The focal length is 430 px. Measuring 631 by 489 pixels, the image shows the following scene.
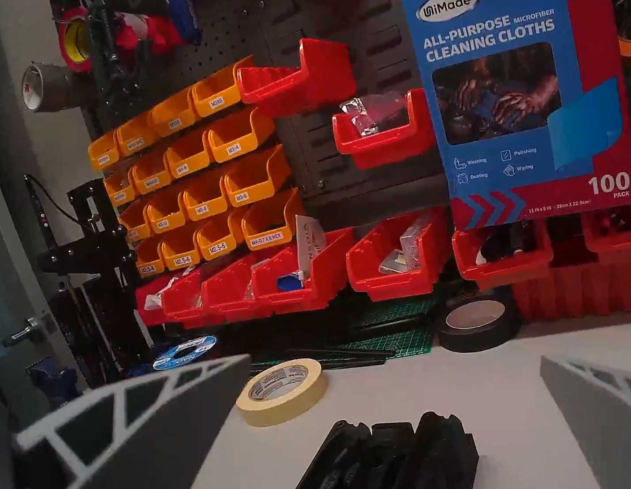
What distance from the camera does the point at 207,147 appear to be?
0.72 meters

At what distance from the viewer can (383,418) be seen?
440 millimetres

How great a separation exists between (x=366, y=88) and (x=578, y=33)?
35.6cm

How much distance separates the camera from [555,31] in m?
0.33

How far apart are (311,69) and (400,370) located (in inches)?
15.17

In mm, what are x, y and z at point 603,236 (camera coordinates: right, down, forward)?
(285, -9, 383)

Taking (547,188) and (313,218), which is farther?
(313,218)

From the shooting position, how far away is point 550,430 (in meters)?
0.33

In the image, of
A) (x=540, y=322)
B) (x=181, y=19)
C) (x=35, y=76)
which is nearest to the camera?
(x=540, y=322)

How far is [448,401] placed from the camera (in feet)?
1.40

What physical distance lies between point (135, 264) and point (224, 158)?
0.28 metres

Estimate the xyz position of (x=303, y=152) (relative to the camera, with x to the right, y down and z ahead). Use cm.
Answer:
(-2.5, -15.4, 72.7)

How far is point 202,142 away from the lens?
2.360 feet

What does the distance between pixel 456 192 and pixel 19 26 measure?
139.3 cm

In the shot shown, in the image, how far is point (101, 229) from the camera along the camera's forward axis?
2.750ft

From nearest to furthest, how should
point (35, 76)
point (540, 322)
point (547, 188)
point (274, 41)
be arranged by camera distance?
point (547, 188), point (540, 322), point (274, 41), point (35, 76)

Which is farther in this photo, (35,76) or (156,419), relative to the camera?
(35,76)

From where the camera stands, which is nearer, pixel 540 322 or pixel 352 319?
pixel 540 322

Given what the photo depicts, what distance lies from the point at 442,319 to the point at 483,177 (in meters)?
0.23

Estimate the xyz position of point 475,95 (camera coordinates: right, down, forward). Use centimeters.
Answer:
(14.5, -14.0, 37.7)

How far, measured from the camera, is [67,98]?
2.671 ft

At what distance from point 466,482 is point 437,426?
0.05 m

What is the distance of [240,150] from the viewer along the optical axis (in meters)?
0.69
